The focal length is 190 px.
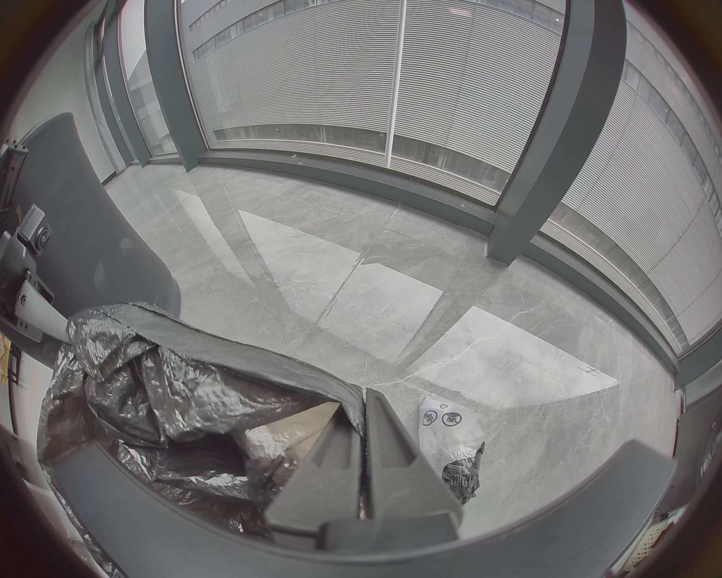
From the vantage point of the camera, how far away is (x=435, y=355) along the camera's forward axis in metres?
0.302

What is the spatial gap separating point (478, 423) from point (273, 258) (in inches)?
17.75

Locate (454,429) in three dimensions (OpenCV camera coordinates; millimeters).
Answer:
(110, 165, 186)

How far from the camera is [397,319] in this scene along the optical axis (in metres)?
0.332

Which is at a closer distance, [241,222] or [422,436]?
[422,436]

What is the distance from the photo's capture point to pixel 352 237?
0.436 metres

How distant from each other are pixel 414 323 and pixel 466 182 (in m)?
0.418

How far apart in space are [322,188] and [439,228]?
36.9 cm

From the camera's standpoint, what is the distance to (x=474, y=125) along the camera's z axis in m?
0.328

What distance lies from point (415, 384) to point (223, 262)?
18.16 inches

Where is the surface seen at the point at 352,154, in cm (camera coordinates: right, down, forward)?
(-2.7, -43.1, 54.4)

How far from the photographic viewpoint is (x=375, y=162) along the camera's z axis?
1.749 feet

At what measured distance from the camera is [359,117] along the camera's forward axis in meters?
0.436

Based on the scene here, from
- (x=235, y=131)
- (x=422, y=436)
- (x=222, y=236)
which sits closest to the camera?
(x=422, y=436)

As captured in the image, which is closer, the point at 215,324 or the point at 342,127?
the point at 215,324

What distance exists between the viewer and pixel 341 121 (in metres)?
0.468

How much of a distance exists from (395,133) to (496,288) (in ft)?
1.546

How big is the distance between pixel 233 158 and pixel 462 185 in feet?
3.030

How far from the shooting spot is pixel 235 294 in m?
0.340

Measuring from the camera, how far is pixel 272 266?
0.382m

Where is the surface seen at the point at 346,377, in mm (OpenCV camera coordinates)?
(-22, 134, 285)

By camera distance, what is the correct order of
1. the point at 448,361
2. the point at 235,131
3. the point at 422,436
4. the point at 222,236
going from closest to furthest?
the point at 422,436, the point at 448,361, the point at 222,236, the point at 235,131

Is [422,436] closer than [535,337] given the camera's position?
Yes
